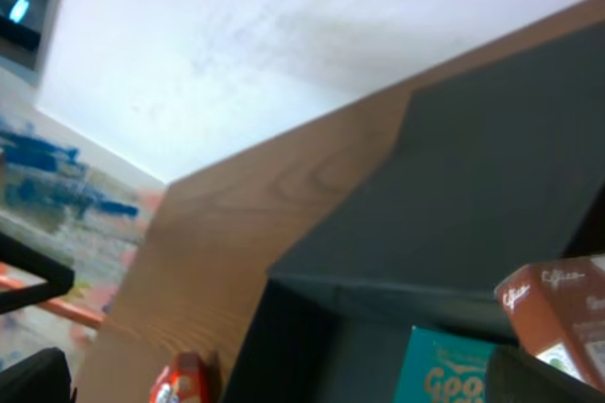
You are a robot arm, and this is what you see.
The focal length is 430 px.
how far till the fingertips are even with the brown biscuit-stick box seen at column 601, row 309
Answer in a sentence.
Only counting the approach direction, the brown biscuit-stick box seen at column 601, row 309 is forward of the fingertip plane by 1.6 inches.
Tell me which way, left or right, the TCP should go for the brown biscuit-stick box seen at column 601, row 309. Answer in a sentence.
The brown biscuit-stick box seen at column 601, row 309 is positioned to the gripper's right.
